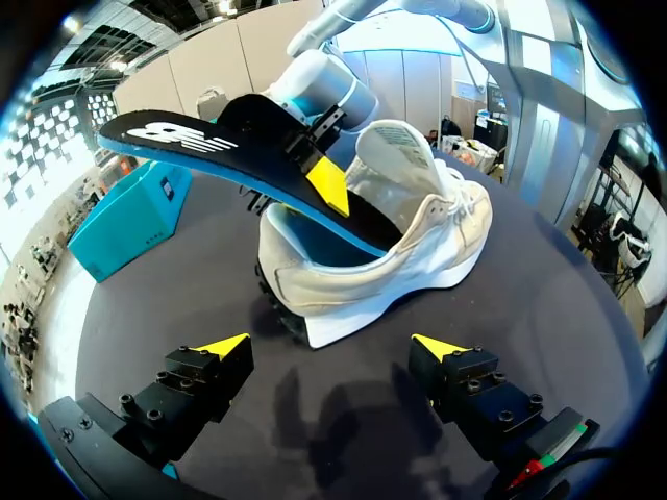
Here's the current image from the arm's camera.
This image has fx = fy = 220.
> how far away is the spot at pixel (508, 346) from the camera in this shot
The spot at pixel (508, 346) sits about 5.9 in away.
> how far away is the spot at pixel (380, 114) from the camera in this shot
The spot at pixel (380, 114) sits about 80.1 in away.
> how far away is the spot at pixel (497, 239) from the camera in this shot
The spot at pixel (497, 239) sits about 9.6 in away.
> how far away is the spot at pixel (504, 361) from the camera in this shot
The spot at pixel (504, 361) sits about 5.6 in away.
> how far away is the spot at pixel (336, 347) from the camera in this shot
The spot at pixel (336, 347) sits about 7.5 in away.
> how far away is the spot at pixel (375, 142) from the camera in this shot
The spot at pixel (375, 142) sits about 6.4 in away.
